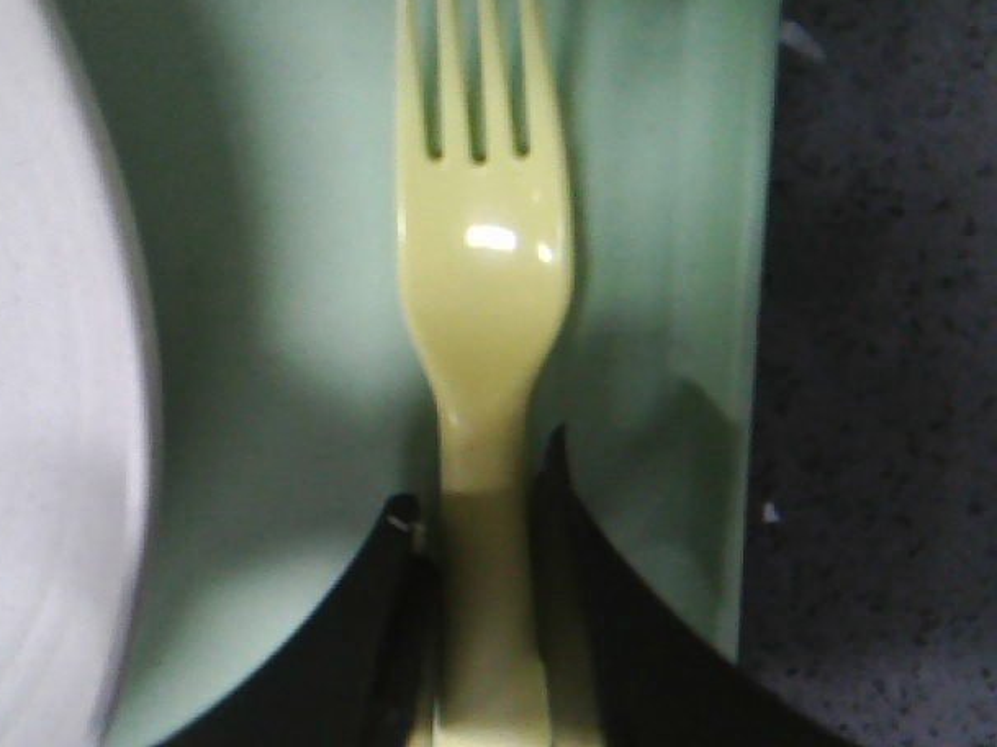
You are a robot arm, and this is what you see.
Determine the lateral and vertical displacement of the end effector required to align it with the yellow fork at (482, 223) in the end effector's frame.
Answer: left 0.1 cm / up 4.7 cm
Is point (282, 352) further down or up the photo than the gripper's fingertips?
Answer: up
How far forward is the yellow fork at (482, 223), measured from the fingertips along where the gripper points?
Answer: 1.0 cm
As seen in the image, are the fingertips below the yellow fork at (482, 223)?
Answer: yes
